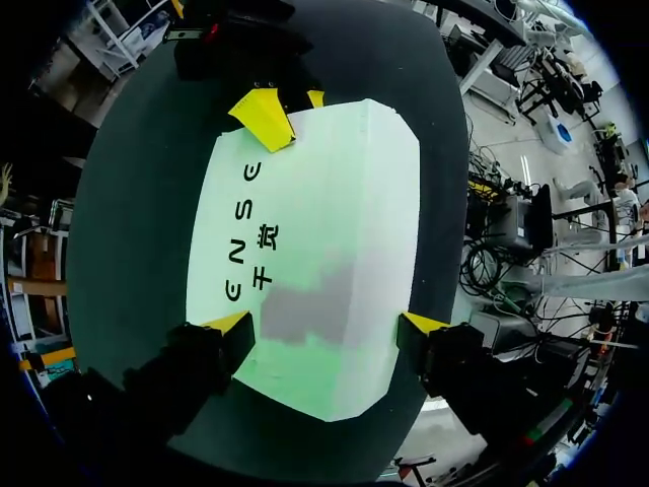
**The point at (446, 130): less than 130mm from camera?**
no

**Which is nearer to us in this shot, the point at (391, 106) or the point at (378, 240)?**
point at (378, 240)

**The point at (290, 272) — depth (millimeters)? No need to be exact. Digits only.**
106

